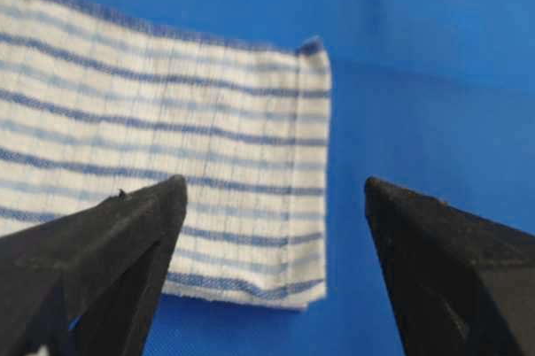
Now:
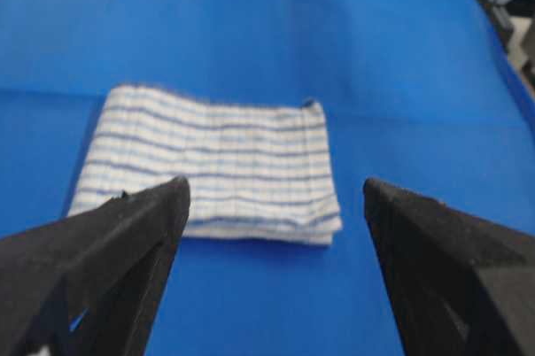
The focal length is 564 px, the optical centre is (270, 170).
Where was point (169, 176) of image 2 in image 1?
[68, 170]
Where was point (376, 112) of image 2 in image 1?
[413, 62]
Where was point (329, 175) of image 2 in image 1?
[320, 191]
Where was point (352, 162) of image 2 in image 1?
[361, 155]
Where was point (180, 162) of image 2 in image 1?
[89, 144]
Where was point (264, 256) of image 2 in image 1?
[200, 325]
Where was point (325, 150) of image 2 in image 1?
[322, 142]
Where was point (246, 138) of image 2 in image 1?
[203, 104]
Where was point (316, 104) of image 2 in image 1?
[322, 52]
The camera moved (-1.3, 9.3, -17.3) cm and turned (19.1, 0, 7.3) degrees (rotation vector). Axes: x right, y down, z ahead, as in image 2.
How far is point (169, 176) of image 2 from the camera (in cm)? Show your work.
Same point in image 1: (68, 170)
Lens distortion: small
Without the rotation = (68, 170) rotated by (-19.1, 0, -7.3) degrees = (69, 393)
Shift in y = 393 - 176 = 217 px
Pixels from centre = 393 - 170 = 223 px
Depth = (focal length × move down - pixels from centre × move ahead) / shift = (564 × 9.3 - 223 × (-17.3)) / 217 = (5245.2 - (-3857.9)) / 217 = 9103.1 / 217 = 41.9 cm
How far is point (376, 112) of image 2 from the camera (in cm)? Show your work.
Same point in image 1: (413, 62)
Lens distortion: small
Without the rotation = (413, 62) rotated by (-19.1, 0, -7.3) degrees = (408, 234)
Shift in y = 234 - 112 = 122 px
Pixels from centre = 234 - 170 = 64 px
Depth = (focal length × move down - pixels from centre × move ahead) / shift = (564 × 9.3 - 64 × (-17.3)) / 122 = (5245.2 - (-1107.2)) / 122 = 6352.4 / 122 = 52.1 cm
